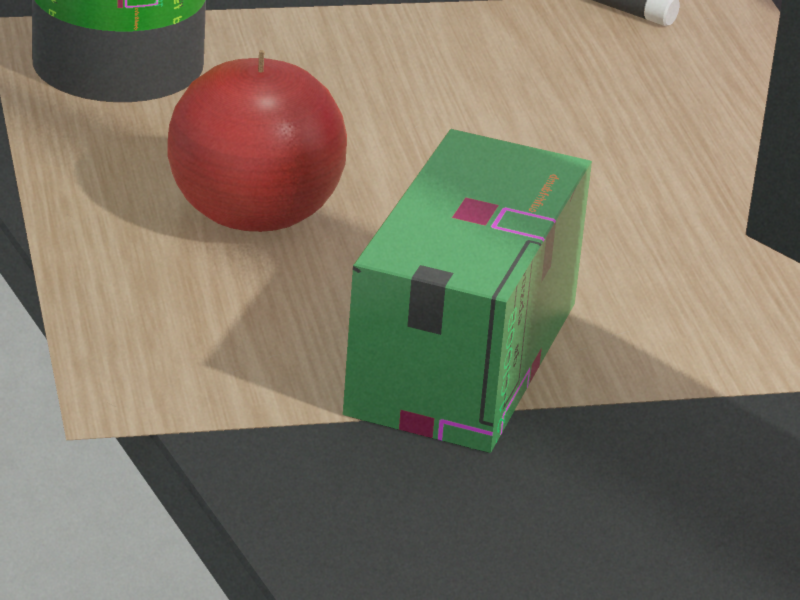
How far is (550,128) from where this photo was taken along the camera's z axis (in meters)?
1.412

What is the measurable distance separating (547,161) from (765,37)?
32.7 centimetres

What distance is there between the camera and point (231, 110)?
4.141 ft

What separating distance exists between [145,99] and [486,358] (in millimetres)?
332

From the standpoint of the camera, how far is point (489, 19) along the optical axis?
1.510 meters

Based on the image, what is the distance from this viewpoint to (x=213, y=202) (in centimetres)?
127.5

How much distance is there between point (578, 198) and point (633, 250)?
102 mm

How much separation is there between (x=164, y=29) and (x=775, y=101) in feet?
1.217

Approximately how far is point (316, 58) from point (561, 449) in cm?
35.7

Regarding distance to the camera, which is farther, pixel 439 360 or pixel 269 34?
pixel 269 34

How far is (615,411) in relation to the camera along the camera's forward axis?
1.204 meters

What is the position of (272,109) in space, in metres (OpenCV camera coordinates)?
(-0.058, -0.086, 1.262)

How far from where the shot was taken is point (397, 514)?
113.1 cm

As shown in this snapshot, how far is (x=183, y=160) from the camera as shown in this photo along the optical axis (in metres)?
1.275

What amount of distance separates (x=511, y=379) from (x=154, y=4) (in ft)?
1.049

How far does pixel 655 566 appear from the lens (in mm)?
1114

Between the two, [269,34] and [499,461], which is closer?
[499,461]

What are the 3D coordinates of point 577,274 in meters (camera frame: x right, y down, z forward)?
(0.080, -0.011, 1.262)

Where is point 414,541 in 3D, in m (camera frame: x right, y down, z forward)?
(0.006, 0.096, 1.117)

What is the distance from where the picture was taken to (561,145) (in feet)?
4.586
